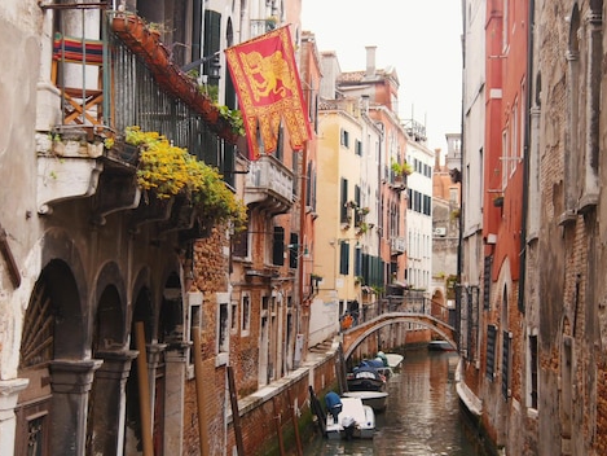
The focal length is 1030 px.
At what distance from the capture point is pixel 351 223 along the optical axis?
3861cm

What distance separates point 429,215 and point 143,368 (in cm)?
5135

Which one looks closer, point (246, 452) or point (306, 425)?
point (246, 452)

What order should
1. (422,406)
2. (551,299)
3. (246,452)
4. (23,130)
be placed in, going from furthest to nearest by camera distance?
(422,406) → (246,452) → (551,299) → (23,130)

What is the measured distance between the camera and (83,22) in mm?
7862

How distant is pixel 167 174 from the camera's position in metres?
8.36

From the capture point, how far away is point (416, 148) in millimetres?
57842

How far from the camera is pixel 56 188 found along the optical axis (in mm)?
7359

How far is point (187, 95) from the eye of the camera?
1049 centimetres

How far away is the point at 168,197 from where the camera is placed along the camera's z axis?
8.87 metres

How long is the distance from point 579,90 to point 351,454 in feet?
48.6

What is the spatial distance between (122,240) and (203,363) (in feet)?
14.0

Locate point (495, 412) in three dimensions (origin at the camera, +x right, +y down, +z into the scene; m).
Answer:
(3.46, 3.33, 18.57)

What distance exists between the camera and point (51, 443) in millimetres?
8390

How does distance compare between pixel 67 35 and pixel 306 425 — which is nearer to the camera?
pixel 67 35

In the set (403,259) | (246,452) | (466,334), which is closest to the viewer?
(246,452)

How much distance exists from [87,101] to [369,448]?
1770 centimetres

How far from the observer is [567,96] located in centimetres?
1076

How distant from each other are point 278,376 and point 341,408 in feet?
11.8

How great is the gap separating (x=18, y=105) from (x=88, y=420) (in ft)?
12.5

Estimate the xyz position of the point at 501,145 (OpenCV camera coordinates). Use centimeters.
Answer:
(388, -161, 2015)

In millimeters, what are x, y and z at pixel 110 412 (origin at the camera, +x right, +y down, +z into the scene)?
(-1840, 1760, 9856)

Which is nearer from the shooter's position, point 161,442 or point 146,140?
point 146,140
